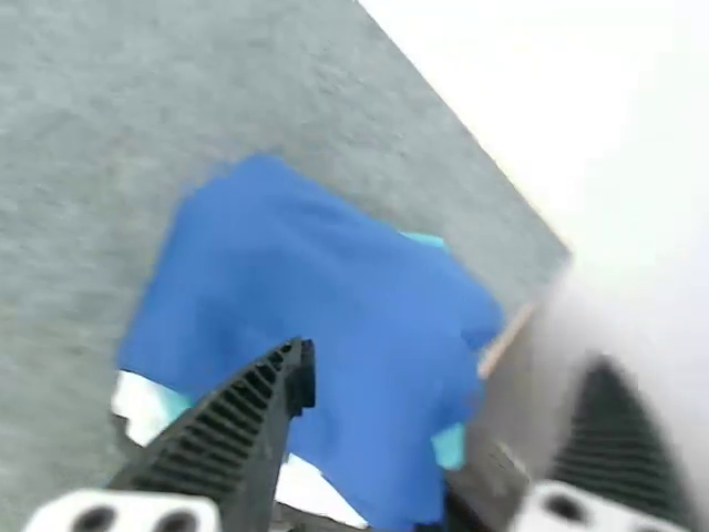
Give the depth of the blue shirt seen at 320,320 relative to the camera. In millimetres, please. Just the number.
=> 288
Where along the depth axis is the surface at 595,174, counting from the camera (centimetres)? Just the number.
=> 41.4
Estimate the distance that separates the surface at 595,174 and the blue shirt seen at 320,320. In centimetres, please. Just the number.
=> 27.3
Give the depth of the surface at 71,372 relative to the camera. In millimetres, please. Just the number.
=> 275
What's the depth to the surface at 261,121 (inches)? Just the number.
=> 13.8
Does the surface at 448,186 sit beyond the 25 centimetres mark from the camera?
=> yes
